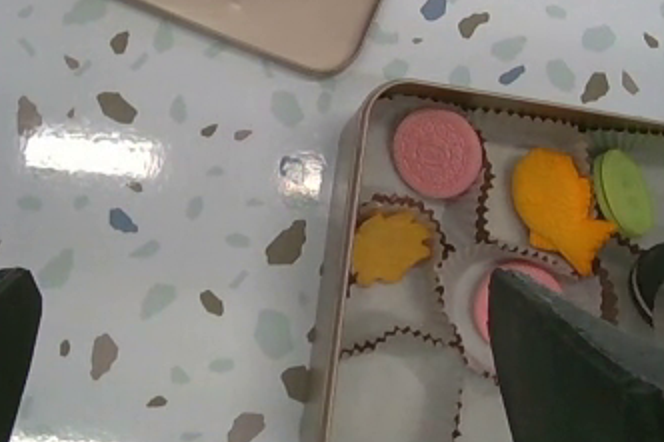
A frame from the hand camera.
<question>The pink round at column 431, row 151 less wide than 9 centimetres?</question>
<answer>yes</answer>
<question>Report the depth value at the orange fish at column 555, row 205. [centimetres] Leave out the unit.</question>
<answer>37</answer>
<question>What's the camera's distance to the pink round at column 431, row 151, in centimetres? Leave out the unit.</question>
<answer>37</answer>
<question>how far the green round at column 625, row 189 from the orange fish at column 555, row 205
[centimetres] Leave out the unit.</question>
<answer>4</answer>
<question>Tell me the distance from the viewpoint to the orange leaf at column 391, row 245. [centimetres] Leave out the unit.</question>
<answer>36</answer>
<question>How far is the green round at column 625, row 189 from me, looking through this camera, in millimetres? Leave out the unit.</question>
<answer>374</answer>
